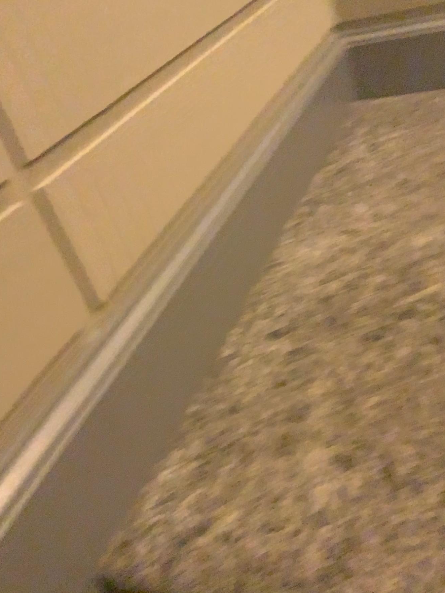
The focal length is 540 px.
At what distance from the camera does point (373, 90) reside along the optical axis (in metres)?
2.55

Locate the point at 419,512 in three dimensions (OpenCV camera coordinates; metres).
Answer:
(0.33, 0.37, 0.92)

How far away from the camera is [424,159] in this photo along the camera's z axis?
1932mm

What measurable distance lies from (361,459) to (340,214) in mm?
948

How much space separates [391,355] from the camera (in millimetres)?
1212

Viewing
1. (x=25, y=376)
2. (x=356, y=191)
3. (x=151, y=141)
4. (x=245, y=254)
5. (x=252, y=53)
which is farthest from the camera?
(x=356, y=191)

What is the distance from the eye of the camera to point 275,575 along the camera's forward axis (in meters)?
0.90

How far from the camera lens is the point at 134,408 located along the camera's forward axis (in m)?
1.04

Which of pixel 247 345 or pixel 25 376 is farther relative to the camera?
pixel 247 345

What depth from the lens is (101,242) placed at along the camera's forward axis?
1.02 meters

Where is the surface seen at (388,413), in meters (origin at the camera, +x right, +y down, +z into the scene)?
(0.34, 0.24, 1.09)

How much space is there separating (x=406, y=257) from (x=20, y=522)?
1.14m

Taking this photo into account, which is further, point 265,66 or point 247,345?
point 265,66

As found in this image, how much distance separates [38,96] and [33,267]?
29 centimetres

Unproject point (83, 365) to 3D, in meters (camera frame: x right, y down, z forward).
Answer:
(-0.26, 0.13, 1.02)

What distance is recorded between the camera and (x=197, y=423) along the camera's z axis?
121 cm

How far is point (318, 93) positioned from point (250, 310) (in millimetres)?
1045

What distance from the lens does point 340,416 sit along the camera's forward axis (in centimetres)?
112

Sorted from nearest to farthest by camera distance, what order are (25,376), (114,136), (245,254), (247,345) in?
(25,376) → (114,136) → (247,345) → (245,254)

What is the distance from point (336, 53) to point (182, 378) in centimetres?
173

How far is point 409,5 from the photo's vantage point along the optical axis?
7.58ft

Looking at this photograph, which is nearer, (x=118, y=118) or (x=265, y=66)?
(x=118, y=118)

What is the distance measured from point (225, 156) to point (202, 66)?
24cm
